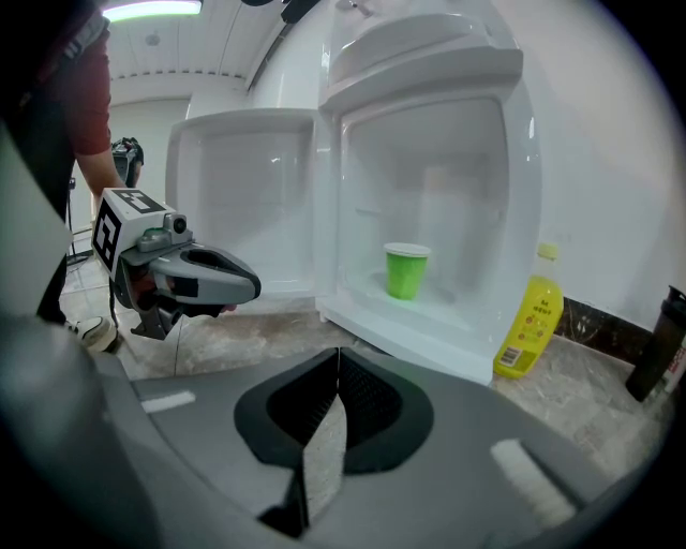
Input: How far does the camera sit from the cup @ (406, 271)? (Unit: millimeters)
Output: 231 mm.
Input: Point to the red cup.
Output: Not found.
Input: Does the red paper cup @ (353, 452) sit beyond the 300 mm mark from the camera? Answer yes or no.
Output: Not in view.
